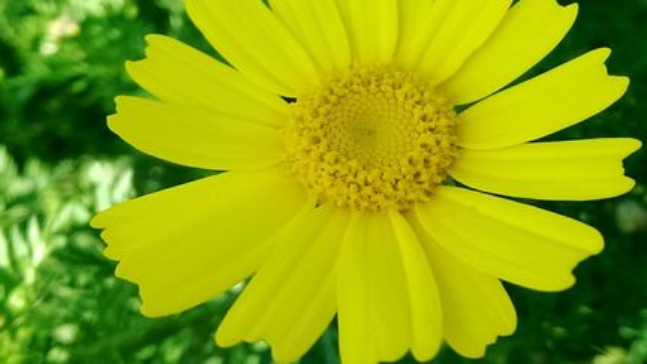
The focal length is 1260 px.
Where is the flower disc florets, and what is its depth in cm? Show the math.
Location: (372, 140)
Edge pixels: (286, 144), (456, 135)
Size in the image = √((456 − 286)² + (144 − 135)²) = 170 px
Actual size ≈ 1.6 cm
Depth = focal length × actual size ÷ size in the image = 1260 × 1.6 ÷ 170 = 11.9 cm
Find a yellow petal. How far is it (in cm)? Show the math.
Location: (198, 235)
Edge pixels: (117, 268), (304, 192)
Size in the image = √((304 − 117)² + (268 − 192)²) = 202 px
Actual size ≈ 1.8 cm
Depth = focal length × actual size ÷ size in the image = 1260 × 1.8 ÷ 202 = 11.2 cm
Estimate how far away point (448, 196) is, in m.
0.118
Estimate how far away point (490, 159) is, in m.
0.118
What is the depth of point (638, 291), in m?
0.150
